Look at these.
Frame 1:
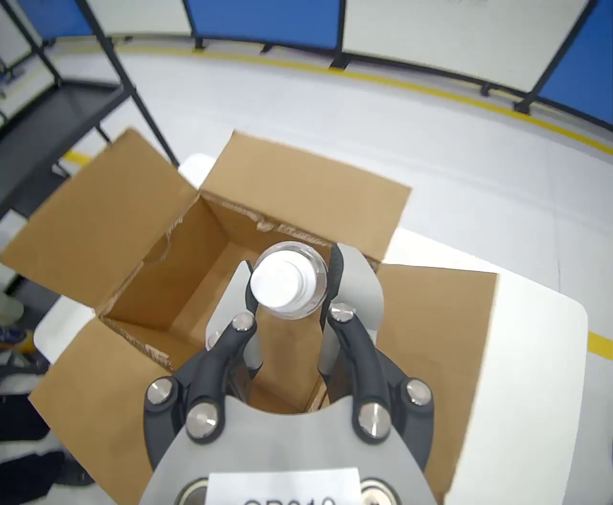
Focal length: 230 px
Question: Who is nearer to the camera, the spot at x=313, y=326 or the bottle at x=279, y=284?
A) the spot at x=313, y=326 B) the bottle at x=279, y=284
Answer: B)

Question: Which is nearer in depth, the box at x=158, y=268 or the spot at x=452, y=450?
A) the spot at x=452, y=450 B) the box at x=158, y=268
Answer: A)

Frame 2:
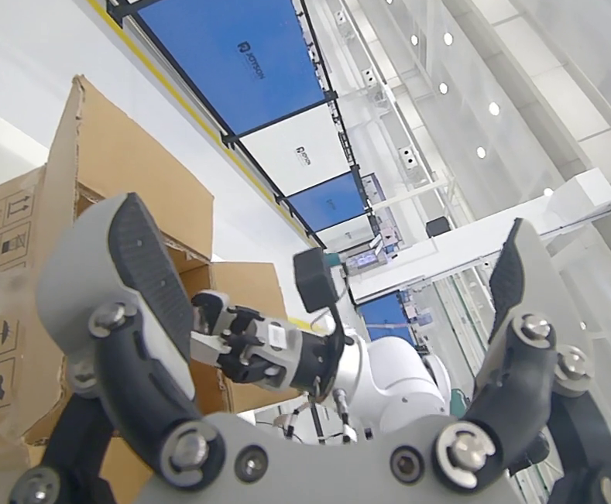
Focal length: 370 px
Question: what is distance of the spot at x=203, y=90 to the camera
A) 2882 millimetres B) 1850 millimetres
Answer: A)

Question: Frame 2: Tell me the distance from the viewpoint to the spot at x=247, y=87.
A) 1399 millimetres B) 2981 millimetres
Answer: B)

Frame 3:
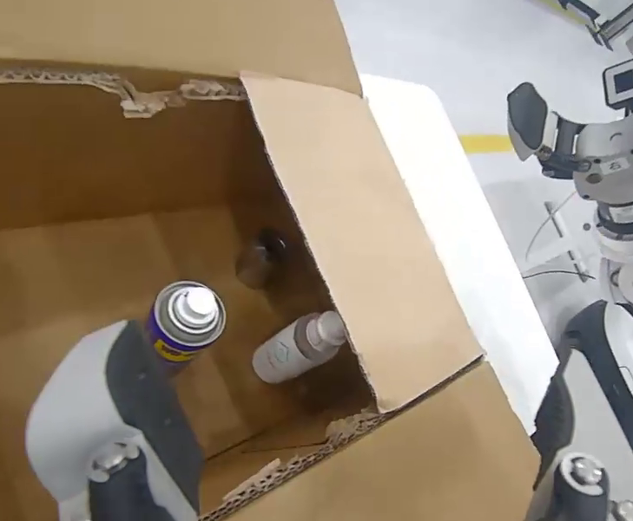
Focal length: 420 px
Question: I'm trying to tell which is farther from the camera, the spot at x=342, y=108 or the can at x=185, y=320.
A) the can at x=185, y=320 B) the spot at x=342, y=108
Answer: B)

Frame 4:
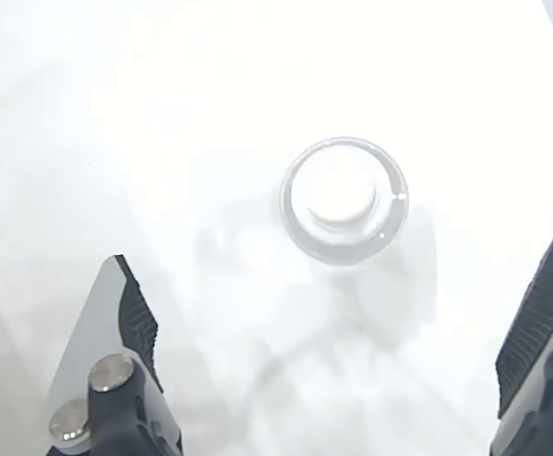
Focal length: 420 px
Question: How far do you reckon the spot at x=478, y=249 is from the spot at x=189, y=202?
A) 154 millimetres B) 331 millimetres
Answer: A)

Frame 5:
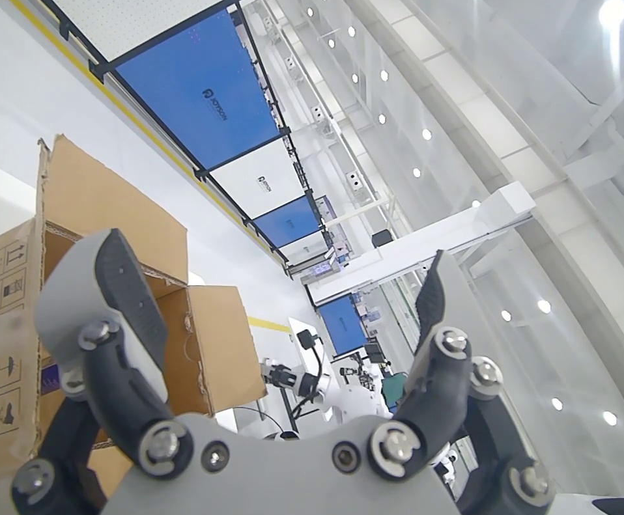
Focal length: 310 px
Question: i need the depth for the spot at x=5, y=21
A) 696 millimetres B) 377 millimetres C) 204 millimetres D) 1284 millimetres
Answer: D)

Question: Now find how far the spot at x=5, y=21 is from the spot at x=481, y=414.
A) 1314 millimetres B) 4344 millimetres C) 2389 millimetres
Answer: C)

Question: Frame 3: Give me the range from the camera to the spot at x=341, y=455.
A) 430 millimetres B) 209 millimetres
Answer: B)

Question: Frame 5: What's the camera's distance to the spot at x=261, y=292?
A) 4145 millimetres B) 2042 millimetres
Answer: A)

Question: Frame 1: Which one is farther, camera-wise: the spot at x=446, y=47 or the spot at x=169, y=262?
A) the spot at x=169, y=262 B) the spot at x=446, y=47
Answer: B)

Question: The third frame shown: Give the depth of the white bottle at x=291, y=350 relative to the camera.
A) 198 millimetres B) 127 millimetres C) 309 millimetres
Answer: C)

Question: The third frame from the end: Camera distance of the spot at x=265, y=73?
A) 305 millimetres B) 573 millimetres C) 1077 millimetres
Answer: A)

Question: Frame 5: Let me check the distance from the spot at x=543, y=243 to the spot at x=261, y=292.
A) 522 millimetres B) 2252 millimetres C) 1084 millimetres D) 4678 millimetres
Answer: D)

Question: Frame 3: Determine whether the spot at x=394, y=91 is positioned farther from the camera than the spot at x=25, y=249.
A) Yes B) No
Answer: A)

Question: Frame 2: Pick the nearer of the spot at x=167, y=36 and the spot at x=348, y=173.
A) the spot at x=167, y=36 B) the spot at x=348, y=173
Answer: A)

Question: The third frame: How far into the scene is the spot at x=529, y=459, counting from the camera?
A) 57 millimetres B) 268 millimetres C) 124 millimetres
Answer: B)

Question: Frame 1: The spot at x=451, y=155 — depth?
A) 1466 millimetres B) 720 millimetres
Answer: A)

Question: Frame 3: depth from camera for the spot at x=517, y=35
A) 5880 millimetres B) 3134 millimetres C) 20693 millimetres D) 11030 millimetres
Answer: B)

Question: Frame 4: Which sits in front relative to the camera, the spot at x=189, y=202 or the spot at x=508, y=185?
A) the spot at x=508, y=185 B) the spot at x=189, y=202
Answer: A)

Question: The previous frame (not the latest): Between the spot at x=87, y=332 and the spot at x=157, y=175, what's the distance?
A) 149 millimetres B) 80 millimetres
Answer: A)

